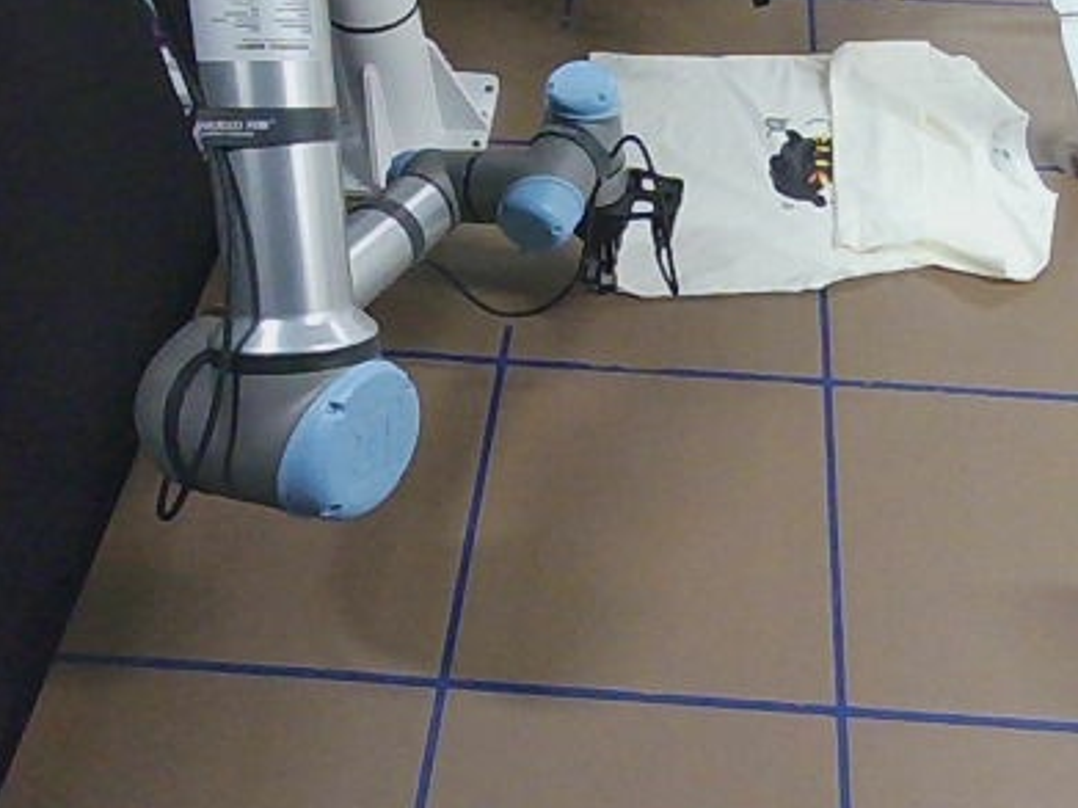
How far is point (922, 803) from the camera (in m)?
0.956
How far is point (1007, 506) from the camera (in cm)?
114.2
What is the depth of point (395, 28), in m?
1.294
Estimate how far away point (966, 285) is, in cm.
132.6
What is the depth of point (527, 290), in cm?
131.7
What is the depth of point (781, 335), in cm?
127.5
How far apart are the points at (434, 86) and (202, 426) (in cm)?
82.5
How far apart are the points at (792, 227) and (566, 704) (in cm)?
70.5
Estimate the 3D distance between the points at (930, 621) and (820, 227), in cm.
56.4
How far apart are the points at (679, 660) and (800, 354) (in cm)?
42.3
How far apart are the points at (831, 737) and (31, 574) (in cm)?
84.4
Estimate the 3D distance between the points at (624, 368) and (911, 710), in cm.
51.0
